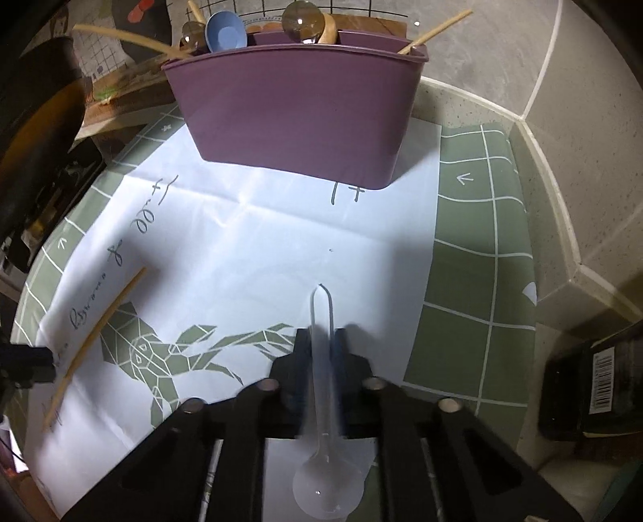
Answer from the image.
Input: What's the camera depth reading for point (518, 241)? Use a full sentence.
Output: The distance between the lens and point (518, 241) is 128 millimetres.
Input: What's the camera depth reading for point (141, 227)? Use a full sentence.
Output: The distance between the lens and point (141, 227) is 164 millimetres.
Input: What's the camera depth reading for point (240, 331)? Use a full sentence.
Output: The distance between the lens and point (240, 331) is 129 millimetres.
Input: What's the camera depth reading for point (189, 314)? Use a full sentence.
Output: The distance between the lens and point (189, 314) is 133 millimetres.
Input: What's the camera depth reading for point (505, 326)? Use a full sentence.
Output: The distance between the lens and point (505, 326) is 116 millimetres.
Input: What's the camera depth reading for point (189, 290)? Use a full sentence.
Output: The distance between the lens and point (189, 290) is 140 millimetres.
